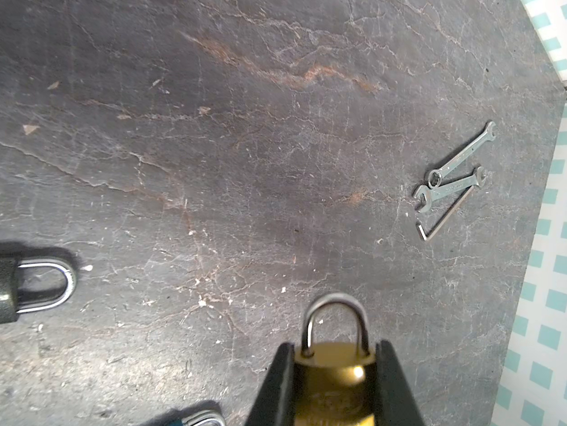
Measured in 3D, the distance from the surface at column 369, row 378 to the brass padlock at column 334, row 396 is eleven millimetres.
Measured in 3D, the distance from the wrenches at column 454, row 189 to the floor at column 219, row 90 is two hundred ninety-seven millimetres.
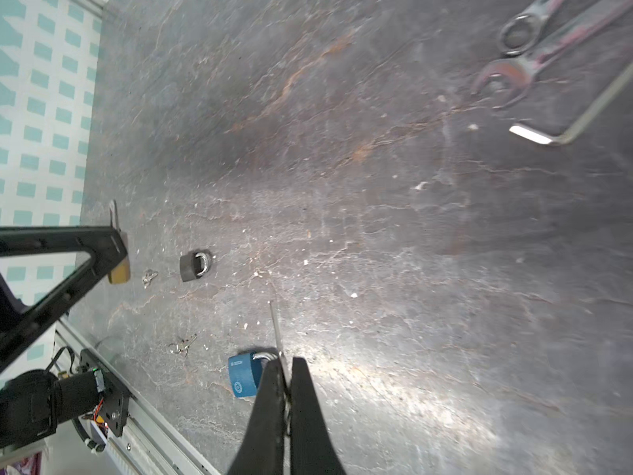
Measured in 3D, the distance from the surface at column 305, row 348 to the key at column 275, row 325 is thirty-six millimetres.
Measured in 3D, the distance from the surface at column 141, row 93 to the blue lock at column 242, row 376 is four hundred seventy-five millimetres.
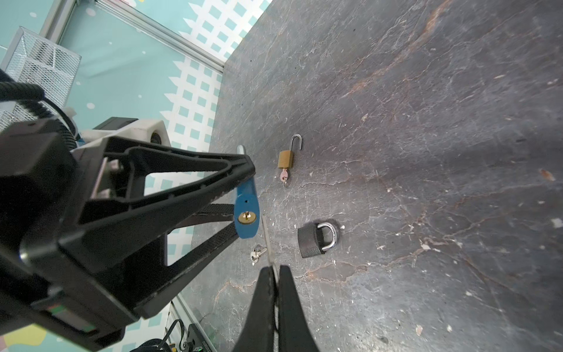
Measured in 3D, the distance from the surface at column 495, row 143 to the black padlock at column 314, row 239 is one hundred sixty-two millimetres.
Measured in 3D, the distance from the brass padlock at column 286, row 159 to the brass keyhole at column 247, row 217 is one hundred eighty-one millimetres.
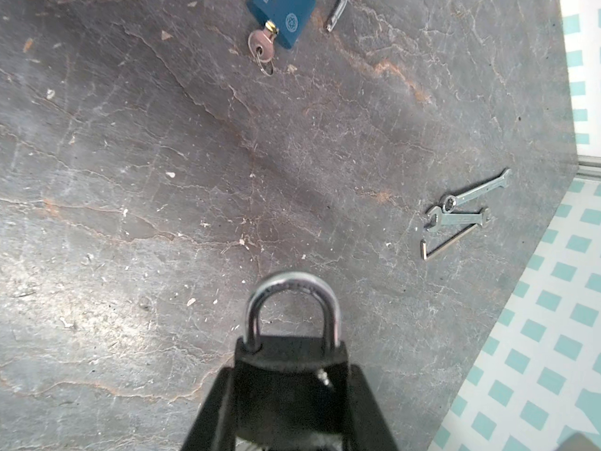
Measured in 3D, the distance from the hex key at column 446, row 244 to the surface at column 141, row 192 is three hundred sixty-five millimetres.
Measured in 3D, the distance from the black padlock at column 289, row 396 to the steel shackle at column 292, row 284 is twenty-six millimetres.
